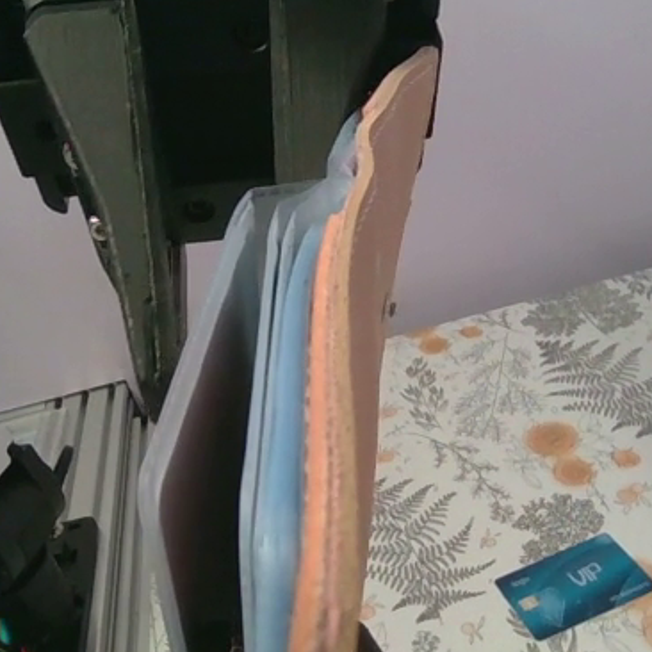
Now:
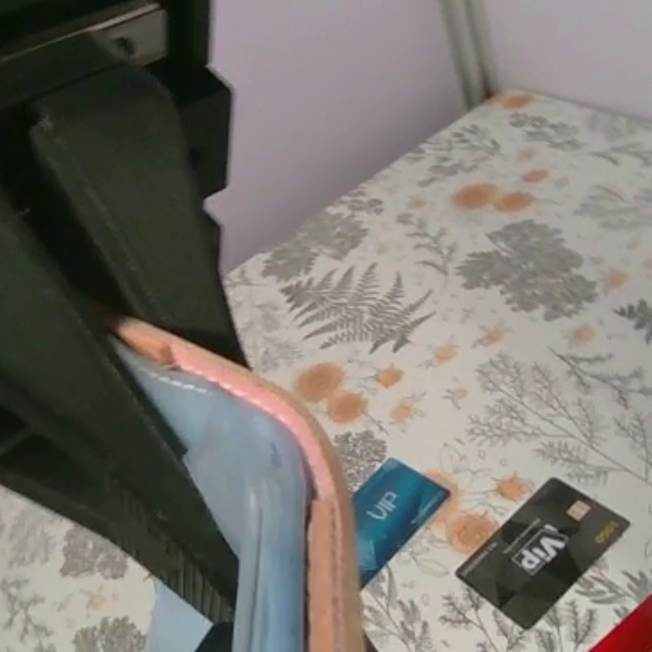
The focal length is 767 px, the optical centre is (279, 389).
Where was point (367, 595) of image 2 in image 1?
[546, 648]
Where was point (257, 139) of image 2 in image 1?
[562, 196]
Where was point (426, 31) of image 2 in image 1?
out of view
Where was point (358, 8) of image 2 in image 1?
out of view
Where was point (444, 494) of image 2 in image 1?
[651, 586]
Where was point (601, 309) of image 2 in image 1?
out of view
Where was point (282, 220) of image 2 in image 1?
[555, 278]
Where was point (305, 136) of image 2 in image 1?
[608, 207]
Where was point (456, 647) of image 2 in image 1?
out of view
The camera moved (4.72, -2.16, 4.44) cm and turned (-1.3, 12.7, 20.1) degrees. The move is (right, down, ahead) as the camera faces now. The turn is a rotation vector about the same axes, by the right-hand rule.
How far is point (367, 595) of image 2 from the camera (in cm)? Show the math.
Same point in image 1: (546, 648)
Lens distortion: small
Corrected for the turn = (546, 648) rotated by (1.3, -12.7, -20.1) degrees = (432, 542)
Parallax in x = 432 - 367 = 65 px
Pixels from centre = 432 - 279 = 153 px
Depth = (focal length · move right - pixels from centre · move ahead) / parallax = (767 · 4.72 - 153 · 4.44) / 65 = (3620.24 - 679.32) / 65 = 2940.92 / 65 = 45.2 cm
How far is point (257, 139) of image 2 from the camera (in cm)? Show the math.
Same point in image 1: (562, 196)
Lens distortion: small
Corrected for the turn = (562, 196) rotated by (1.3, -12.7, -20.1) degrees = (304, 133)
Parallax in x = 304 - 257 = 47 px
Pixels from centre = 304 - 279 = 25 px
Depth = (focal length · move right - pixels from centre · move ahead) / parallax = (767 · 4.72 - 25 · 4.44) / 47 = (3620.24 - 111) / 47 = 3509.24 / 47 = 74.7 cm
